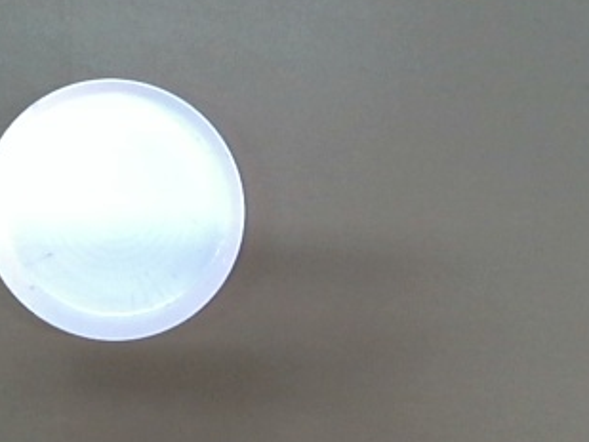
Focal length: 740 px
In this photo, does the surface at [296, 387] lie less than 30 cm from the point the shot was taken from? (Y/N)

N

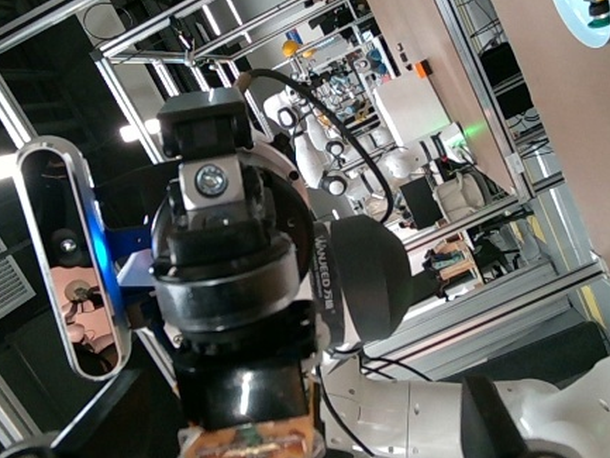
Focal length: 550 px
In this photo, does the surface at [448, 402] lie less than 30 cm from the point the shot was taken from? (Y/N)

N

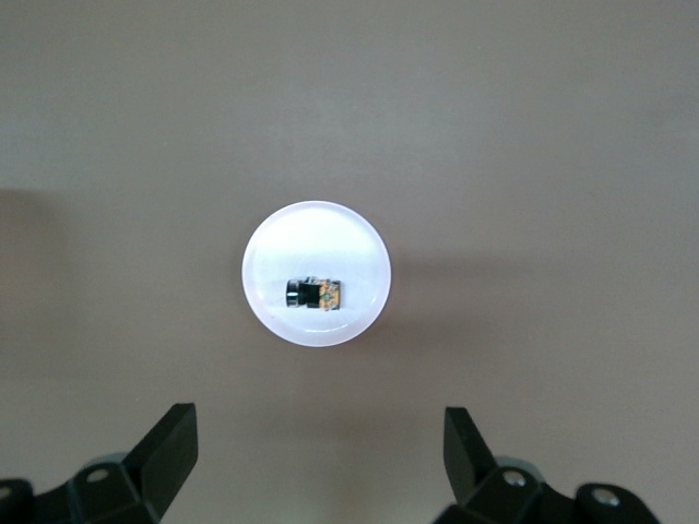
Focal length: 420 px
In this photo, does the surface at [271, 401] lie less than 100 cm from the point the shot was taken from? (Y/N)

Y

